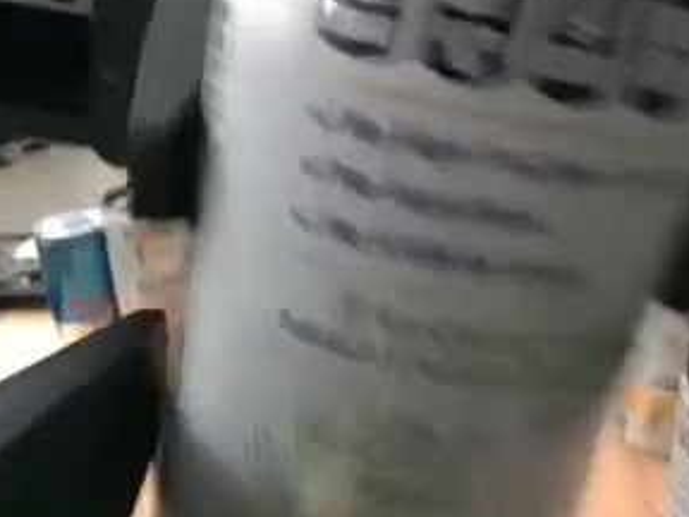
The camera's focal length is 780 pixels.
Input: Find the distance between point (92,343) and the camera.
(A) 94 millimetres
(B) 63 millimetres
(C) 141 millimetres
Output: A
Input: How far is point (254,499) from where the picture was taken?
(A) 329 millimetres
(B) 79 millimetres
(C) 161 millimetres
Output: B
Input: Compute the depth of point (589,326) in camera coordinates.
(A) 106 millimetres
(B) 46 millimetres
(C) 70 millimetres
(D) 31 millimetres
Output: C
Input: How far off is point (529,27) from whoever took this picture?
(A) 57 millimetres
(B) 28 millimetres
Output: A
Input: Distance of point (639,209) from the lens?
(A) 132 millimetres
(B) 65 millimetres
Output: B
